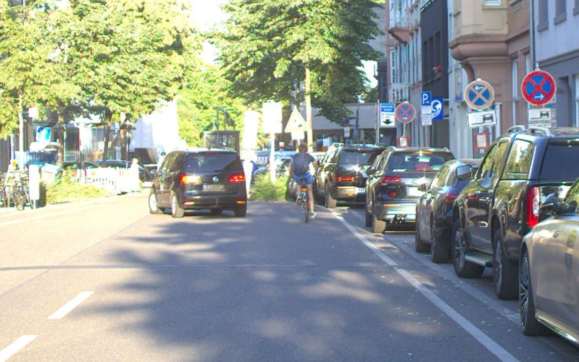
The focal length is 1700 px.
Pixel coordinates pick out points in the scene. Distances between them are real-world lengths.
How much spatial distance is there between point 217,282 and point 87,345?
6448 millimetres

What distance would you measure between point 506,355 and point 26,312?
5197 millimetres

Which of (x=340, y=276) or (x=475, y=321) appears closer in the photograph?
(x=475, y=321)

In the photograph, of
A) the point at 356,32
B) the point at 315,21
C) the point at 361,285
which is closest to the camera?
the point at 361,285

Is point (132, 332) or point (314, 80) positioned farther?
point (314, 80)

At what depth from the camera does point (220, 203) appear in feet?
131

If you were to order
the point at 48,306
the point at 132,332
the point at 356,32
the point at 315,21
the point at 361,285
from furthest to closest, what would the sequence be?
1. the point at 315,21
2. the point at 356,32
3. the point at 361,285
4. the point at 48,306
5. the point at 132,332

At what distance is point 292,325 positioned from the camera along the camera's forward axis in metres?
14.5

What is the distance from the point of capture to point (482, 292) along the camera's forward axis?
18.3m

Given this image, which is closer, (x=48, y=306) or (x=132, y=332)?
(x=132, y=332)

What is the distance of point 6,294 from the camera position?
17819 millimetres

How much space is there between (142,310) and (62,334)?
2224 millimetres

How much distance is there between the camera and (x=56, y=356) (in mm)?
12247

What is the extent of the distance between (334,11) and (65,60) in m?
12.7

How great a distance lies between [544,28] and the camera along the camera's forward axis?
42.2 meters

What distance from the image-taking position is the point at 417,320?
593 inches

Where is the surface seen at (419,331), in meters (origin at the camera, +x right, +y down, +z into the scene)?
(1.08, 1.23, 14.06)

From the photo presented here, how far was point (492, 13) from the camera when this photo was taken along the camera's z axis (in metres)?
46.3

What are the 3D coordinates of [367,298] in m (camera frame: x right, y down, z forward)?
(0.79, 1.19, 17.35)

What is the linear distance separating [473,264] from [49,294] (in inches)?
217

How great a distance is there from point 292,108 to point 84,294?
3892 cm

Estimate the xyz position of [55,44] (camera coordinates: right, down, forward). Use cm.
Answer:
(-780, -453, 5673)

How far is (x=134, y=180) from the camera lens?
70.9 meters
